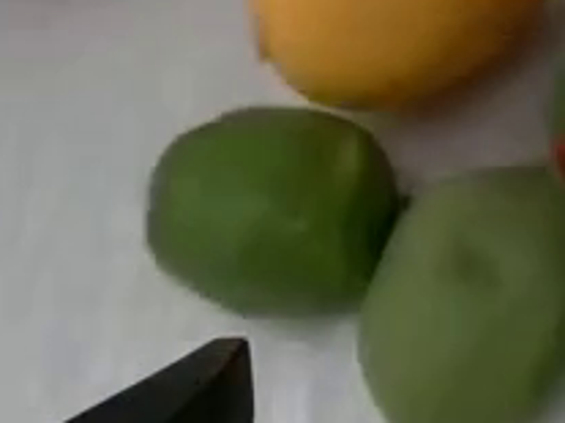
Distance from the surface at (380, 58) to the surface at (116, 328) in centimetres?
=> Around 9.2 centimetres.
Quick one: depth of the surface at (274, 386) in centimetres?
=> Looks like 20.4 centimetres.
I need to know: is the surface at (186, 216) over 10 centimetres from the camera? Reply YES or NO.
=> YES
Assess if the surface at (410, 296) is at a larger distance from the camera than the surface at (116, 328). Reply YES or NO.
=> NO
